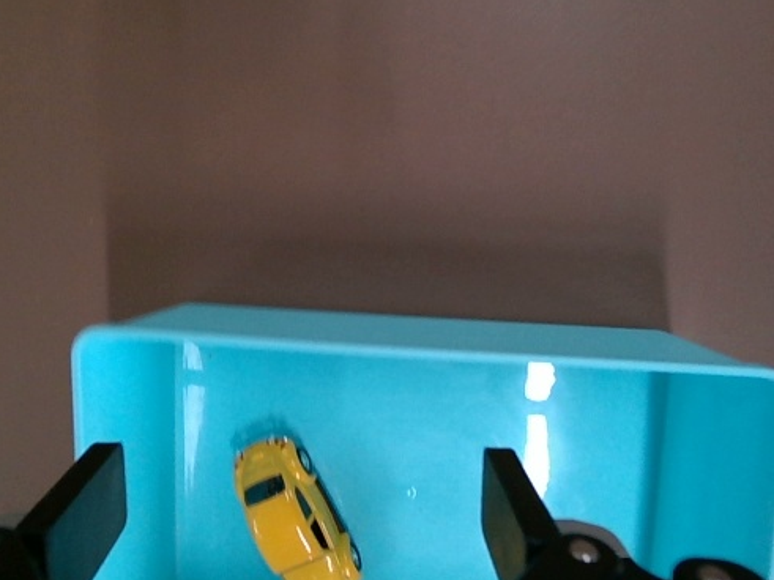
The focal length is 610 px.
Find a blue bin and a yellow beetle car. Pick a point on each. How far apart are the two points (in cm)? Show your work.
Blue bin: pixel (648, 437), depth ≈ 36.3 cm
Yellow beetle car: pixel (298, 528), depth ≈ 35.5 cm
Gap in the image plane ≈ 21.5 cm
Depth gap = 36.3 - 35.5 = 0.8 cm
Total distance = sqrt(gap in the image plane^2 + depth gap^2) = sqrt(21.5^2 + 0.8^2) = 21.5 cm
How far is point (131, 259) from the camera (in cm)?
38.3
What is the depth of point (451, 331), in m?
0.324
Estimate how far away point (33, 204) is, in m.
0.385
